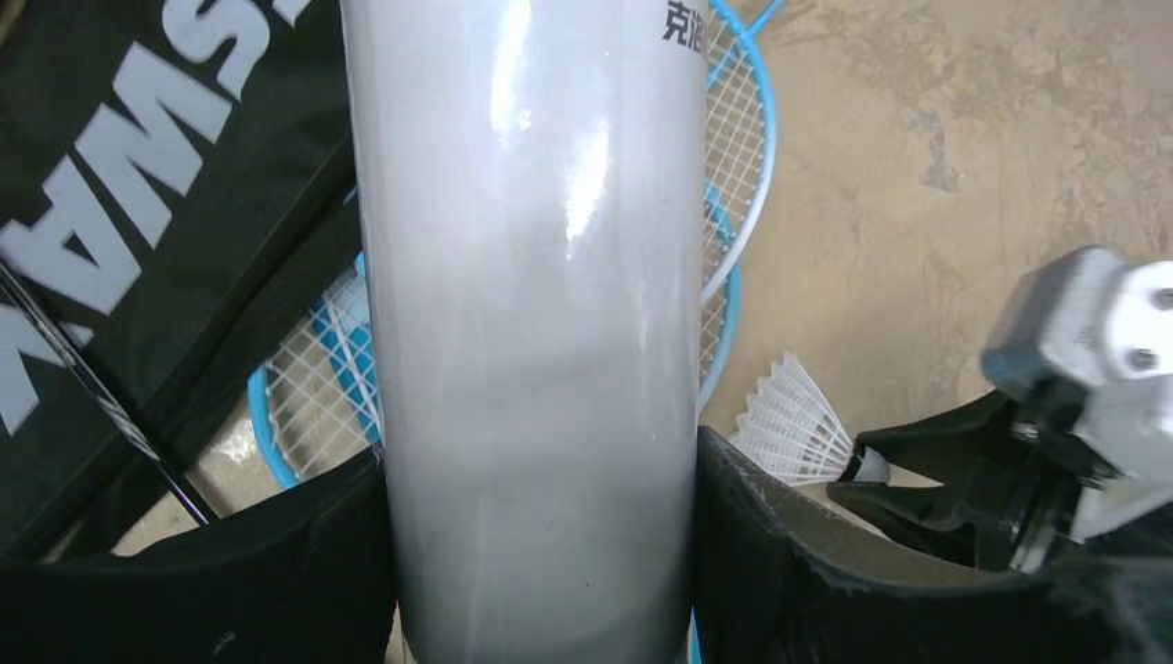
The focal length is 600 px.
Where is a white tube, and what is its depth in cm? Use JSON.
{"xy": [527, 100], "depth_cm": 8.1}
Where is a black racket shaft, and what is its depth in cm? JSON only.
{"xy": [18, 293], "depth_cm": 23.0}
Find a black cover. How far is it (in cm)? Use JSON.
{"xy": [222, 69], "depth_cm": 25.2}
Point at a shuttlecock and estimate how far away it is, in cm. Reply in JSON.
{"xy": [791, 436], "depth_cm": 32.2}
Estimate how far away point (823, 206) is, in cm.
35.3
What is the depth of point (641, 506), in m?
0.099
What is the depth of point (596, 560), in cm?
9.6
